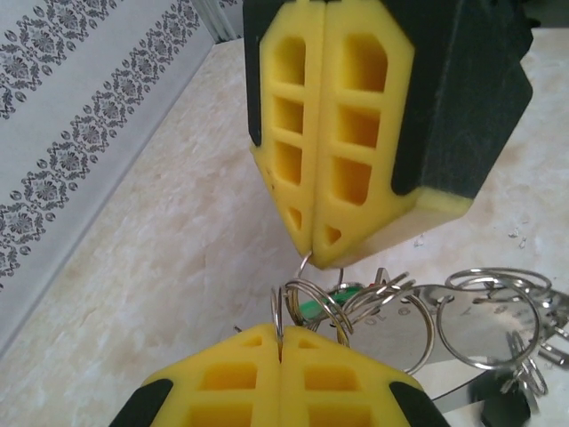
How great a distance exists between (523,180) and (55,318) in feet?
1.851

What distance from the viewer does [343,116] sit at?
0.238ft

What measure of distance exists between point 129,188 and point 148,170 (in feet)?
0.137

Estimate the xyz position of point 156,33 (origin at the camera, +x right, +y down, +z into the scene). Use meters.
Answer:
(-0.239, -0.360, 0.682)

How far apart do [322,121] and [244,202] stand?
366mm

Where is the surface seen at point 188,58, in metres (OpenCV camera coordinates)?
(-0.194, -0.341, 0.751)

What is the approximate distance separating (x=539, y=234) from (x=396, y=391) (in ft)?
0.925

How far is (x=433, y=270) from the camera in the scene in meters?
0.292

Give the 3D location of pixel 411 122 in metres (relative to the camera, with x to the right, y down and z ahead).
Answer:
(0.023, -0.016, 0.060)

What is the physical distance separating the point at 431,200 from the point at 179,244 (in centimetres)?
40.8

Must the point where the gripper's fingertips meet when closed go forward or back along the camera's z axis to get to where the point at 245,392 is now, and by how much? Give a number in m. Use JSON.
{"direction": "back", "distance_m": 0.033}

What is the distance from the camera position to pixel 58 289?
19.56 inches

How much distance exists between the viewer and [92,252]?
1.682 feet

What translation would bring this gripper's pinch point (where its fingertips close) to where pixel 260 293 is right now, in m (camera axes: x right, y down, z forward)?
(-0.018, 0.043, 0.258)

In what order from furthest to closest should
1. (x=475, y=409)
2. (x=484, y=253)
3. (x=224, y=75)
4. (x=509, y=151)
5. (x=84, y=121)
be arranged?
(x=224, y=75), (x=84, y=121), (x=509, y=151), (x=484, y=253), (x=475, y=409)

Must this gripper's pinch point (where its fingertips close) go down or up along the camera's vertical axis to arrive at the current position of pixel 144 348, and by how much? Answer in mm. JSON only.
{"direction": "down", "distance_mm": 107}

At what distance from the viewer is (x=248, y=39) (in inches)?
3.36

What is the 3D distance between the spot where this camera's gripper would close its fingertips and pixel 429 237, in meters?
0.256

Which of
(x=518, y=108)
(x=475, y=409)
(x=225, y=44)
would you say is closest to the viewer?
(x=518, y=108)

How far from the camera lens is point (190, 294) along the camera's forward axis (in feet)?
1.274

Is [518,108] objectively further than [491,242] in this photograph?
No

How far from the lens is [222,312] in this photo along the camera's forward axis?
35.8 cm

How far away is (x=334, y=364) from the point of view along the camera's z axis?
2.83 inches

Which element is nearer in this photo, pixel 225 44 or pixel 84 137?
pixel 84 137

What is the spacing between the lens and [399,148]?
0.064m

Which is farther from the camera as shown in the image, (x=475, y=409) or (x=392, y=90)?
(x=475, y=409)

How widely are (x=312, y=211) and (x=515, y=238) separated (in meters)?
0.265
